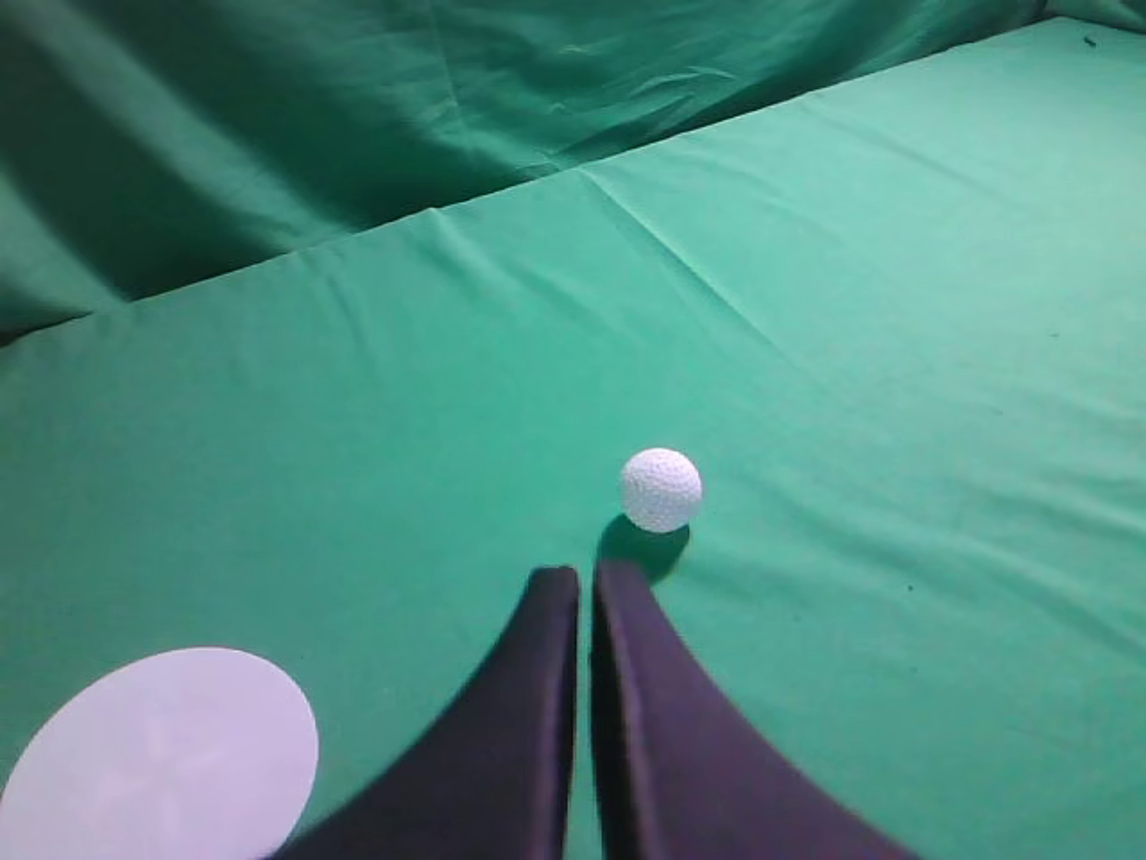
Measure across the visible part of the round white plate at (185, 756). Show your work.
Physical size ≈ 11.9 cm
Edges: (24, 754), (317, 754)
Size in the image = 317 - 24 = 293 px
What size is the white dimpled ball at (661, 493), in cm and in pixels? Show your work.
Physical size ≈ 4.0 cm
Edges: (661, 448), (661, 533)
Size in the image = 533 - 448 = 85 px
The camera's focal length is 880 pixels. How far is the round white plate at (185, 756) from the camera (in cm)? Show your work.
Depth = focal length * physical size / size in the image = 880 * 11.9 / 293 = 35.7 cm
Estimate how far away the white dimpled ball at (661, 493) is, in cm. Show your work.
Depth = focal length * physical size / size in the image = 880 * 4.0 / 85 = 41.4 cm
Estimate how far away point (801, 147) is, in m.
0.73
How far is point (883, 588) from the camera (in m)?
0.39
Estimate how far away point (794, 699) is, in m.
0.36
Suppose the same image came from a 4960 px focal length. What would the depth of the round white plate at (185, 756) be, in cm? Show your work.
Depth = focal length * physical size / size in the image = 4960 * 11.9 / 293 = 201.4 cm
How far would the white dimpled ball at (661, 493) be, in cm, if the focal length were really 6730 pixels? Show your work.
Depth = focal length * physical size / size in the image = 6730 * 4.0 / 85 = 316.7 cm
